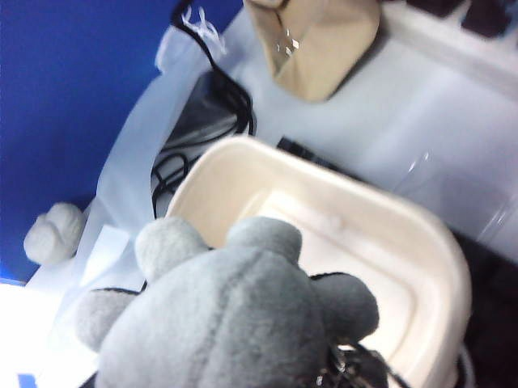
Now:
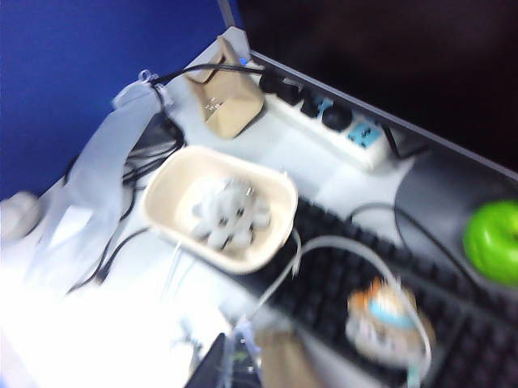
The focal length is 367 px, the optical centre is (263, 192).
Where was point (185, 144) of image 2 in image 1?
[252, 119]
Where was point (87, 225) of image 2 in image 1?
[122, 255]
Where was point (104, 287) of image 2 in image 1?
hidden
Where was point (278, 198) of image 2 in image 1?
[416, 253]
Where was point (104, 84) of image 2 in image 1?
[135, 40]
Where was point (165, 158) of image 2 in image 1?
hidden
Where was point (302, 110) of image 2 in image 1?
[465, 24]
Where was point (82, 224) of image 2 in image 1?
[117, 253]
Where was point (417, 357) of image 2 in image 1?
out of view
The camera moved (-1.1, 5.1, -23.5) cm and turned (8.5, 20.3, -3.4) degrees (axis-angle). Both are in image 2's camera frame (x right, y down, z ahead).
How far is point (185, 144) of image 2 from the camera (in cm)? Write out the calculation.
In image 1: (252, 119)
Lens distortion: small
Corrected for the turn = (252, 119) rotated by (-8.5, -20.3, 3.4) degrees = (119, 167)
Parallax in x = 119 - 185 = -66 px
Pixels from centre = 119 - 263 = -144 px
Depth = (focal length * move right - pixels from centre * move ahead) / parallax = (367 * (-1.1) - (-144) * (-23.5)) / (-66) = (-403.7 - 3384) / (-66) = -3787.7 / (-66) = 57.4 cm
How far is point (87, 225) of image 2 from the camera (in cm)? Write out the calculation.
In image 1: (122, 255)
Lens distortion: small
Corrected for the turn = (122, 255) rotated by (-8.5, -20.3, 3.4) degrees = (-78, 322)
Parallax in x = -78 - 87 = -165 px
Pixels from centre = -78 - 263 = -341 px
Depth = (focal length * move right - pixels from centre * move ahead) / parallax = (367 * (-1.1) - (-341) * (-23.5)) / (-165) = (-403.7 - 8013.5) / (-165) = -8417.2 / (-165) = 51.0 cm
